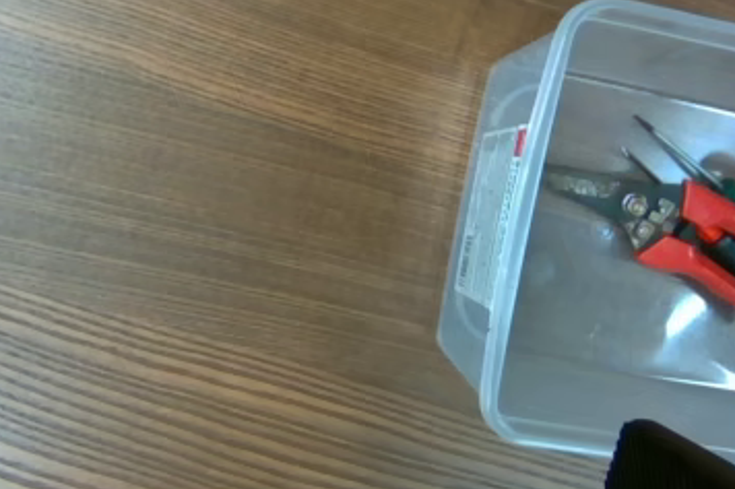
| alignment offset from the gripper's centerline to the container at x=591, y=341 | right 0.164 m, down 0.158 m |
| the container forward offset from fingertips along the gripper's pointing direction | 0.239 m |
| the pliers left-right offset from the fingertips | right 0.212 m |
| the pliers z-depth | 0.357 m |
